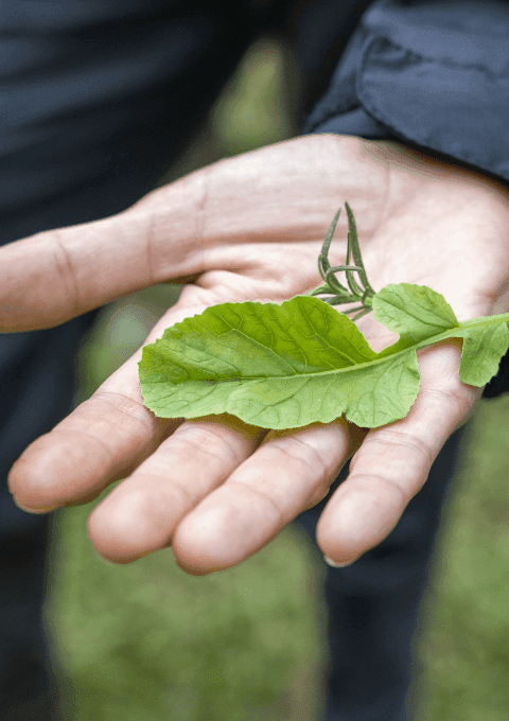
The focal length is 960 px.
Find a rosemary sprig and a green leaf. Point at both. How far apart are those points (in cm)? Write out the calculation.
Rosemary sprig: at (349, 270), depth ≈ 27.0 cm
Green leaf: at (276, 368), depth ≈ 26.3 cm
Gap across the image ≈ 3.4 cm
Depth gap = 27.0 − 26.3 = 0.7 cm
Total distance = √(gap across the image² + depth gap²) = √(3.4² + 0.7²) = 3.5 cm
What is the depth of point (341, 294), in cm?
27.6
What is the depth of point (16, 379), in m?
0.358
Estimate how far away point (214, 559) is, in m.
0.223
